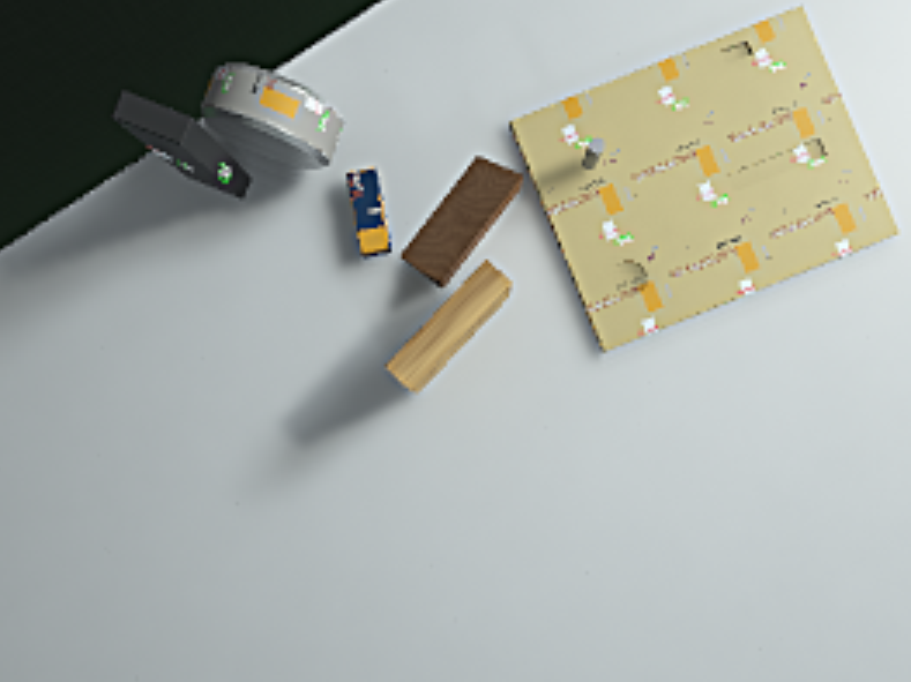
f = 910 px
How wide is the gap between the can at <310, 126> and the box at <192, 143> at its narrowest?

0.015 meters.

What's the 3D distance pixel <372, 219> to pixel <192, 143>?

0.135 meters.

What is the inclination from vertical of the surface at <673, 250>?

90 deg.

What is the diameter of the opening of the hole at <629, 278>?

0.024 meters.

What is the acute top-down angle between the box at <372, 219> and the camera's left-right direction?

79 deg.

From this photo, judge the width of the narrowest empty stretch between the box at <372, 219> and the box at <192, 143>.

0.066 meters.

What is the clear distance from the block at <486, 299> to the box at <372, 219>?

0.057 meters.

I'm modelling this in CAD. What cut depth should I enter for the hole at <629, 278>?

0.005 meters.

